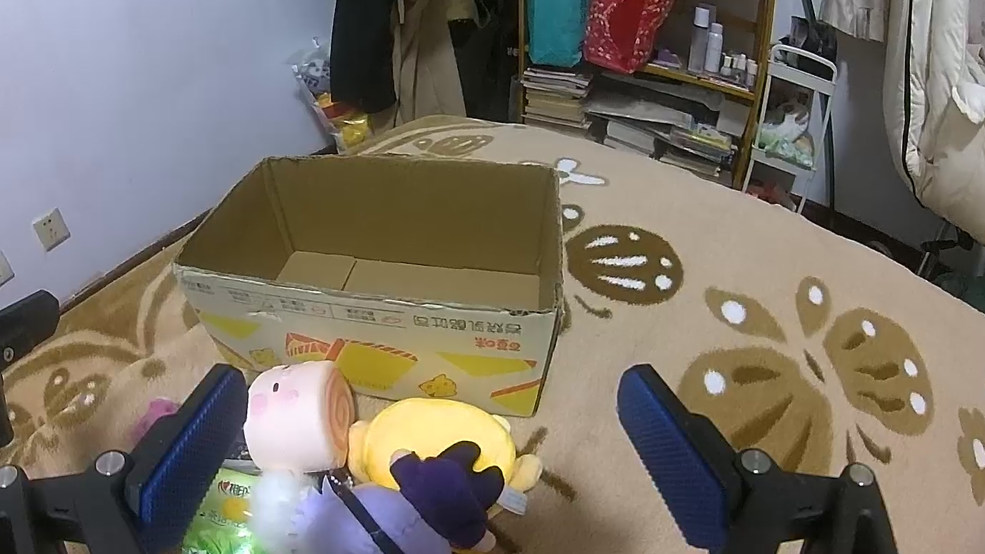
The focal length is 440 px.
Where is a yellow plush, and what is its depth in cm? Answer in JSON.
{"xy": [420, 426], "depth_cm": 23.7}
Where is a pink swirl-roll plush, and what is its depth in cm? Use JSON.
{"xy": [301, 409], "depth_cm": 22.1}
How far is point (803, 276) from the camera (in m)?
0.35
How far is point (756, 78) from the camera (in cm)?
85.2
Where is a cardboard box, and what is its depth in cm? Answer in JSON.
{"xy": [416, 274], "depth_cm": 39.6}
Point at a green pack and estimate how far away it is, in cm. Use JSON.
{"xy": [221, 552], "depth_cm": 17.8}
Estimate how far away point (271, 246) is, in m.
0.39
